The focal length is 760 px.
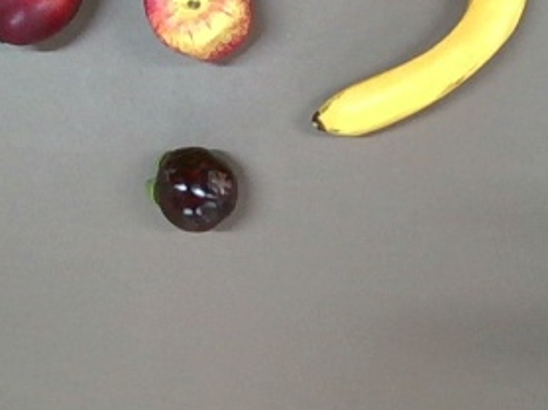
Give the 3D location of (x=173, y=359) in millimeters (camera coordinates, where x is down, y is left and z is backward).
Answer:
(123, 79, -605)

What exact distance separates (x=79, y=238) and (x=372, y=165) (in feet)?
0.767

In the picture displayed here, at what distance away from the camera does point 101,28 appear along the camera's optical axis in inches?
22.92

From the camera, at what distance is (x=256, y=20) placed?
22.39 inches

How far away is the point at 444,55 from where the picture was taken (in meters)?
0.523

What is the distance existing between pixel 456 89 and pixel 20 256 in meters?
0.360

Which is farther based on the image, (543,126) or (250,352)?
(250,352)

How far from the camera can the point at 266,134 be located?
57.7cm

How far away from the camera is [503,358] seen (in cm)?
57.5

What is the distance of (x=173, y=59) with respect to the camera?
57.9 cm

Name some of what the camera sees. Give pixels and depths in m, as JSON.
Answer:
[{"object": "banana", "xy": [454, 40], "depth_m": 0.523}, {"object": "apple", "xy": [197, 4], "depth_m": 0.509}]

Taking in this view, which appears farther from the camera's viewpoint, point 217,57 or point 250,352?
point 250,352

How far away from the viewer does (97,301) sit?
606 mm

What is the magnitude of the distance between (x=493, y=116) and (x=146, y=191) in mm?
268

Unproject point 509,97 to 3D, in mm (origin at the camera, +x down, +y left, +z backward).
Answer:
(-79, -173, -554)

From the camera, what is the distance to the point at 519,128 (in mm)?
555

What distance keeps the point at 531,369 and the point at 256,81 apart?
0.305 m
